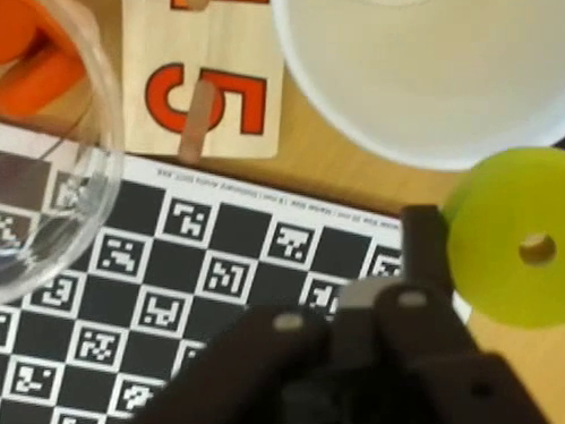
Who's farther from the camera here, the lime-yellow disc at x=536, y=200 or pixel x=254, y=44?
Pixel x=254, y=44 is more distant.
Of pixel x=205, y=244 and pixel x=510, y=109, which lies nearer to the camera?
Should be pixel x=510, y=109.
Straight-line distance, the wooden number board at x=222, y=41 to pixel x=558, y=39? Measure in m. A rough figure will do.
I get 0.12 m.
Find the distance between pixel x=510, y=109 and the lime-yellow disc at x=536, y=200. Measure in m. A rough figure will do.
It comes to 0.05 m.
distance from camera to pixel x=328, y=187? Measure in m. A rough figure will do.
Roughly 0.32 m.
